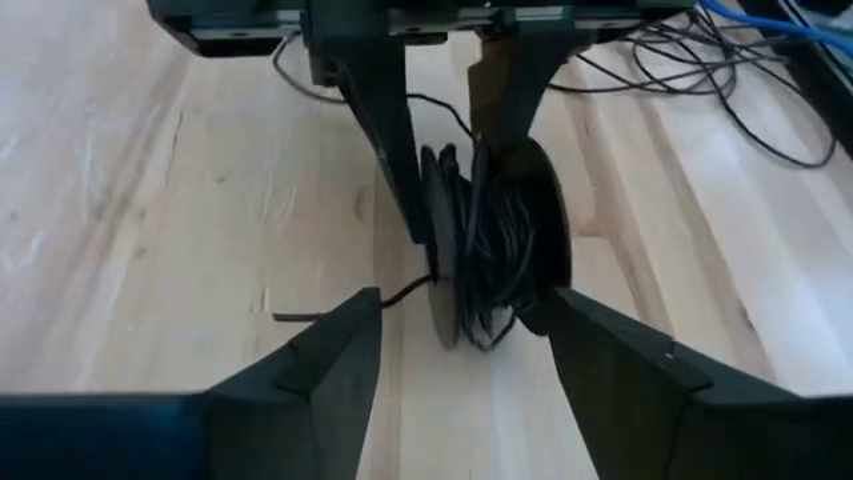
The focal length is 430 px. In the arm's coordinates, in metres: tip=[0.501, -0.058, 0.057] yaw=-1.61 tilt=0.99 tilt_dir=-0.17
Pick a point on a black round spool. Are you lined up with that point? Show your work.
Black round spool: pixel (520, 167)
Going straight down, the gripper lands at: (424, 379)
Error right in the image: about 0.019 m
Error up in the image: about 0.051 m
Image right, in the arm's axes = (cos(yaw), sin(yaw)) = (cos(-1.61), sin(-1.61)) = (-0.039, -0.999)
Image up, in the arm's axes = (-sin(yaw), cos(yaw)) = (0.999, -0.039)
Move = error right * image right + error up * image up = 0.019 * (-0.039, -0.999) + 0.051 * (0.999, -0.039) = (0.050, -0.021) m
New position = tip + move = (0.501, -0.058) + (0.050, -0.021) = (0.551, -0.079) m
Length of the move = sqrt(0.050^2 + (-0.021)^2) = 0.054 m
Lined up (within 0.02 m)? 0.054 >= 0.02, so no
